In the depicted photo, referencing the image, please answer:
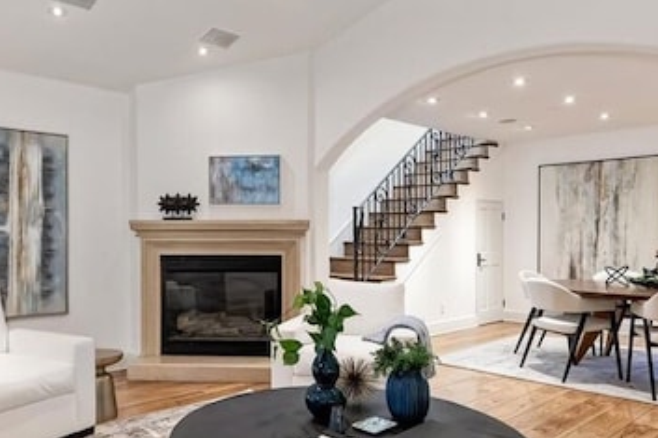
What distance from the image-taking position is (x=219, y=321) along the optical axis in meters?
5.47

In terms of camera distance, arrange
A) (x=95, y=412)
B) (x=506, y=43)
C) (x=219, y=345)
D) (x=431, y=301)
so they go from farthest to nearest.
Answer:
1. (x=431, y=301)
2. (x=219, y=345)
3. (x=506, y=43)
4. (x=95, y=412)

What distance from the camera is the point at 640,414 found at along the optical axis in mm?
4471

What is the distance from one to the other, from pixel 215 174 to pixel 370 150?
414 centimetres

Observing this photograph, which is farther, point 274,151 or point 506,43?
point 274,151

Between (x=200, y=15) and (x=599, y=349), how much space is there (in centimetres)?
532

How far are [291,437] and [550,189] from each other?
7428mm

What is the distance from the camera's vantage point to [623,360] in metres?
6.29

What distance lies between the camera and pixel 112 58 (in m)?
4.87

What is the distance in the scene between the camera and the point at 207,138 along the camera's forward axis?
5.47 m

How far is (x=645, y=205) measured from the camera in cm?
812

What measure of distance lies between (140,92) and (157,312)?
2074 mm

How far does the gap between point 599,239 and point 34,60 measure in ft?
23.7

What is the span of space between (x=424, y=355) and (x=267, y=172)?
3.32 m

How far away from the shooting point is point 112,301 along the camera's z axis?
17.7ft

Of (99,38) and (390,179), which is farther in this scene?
(390,179)

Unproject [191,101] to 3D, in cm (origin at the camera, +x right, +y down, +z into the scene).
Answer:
(-131, -110, 550)

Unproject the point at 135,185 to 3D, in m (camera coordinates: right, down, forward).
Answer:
(-1.84, -0.31, 5.42)

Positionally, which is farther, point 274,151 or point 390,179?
point 390,179

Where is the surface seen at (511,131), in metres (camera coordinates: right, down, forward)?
(2.37, -1.15, 8.40)

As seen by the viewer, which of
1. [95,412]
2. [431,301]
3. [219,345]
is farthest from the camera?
[431,301]

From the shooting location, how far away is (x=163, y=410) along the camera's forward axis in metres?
4.05

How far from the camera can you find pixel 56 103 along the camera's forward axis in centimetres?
503
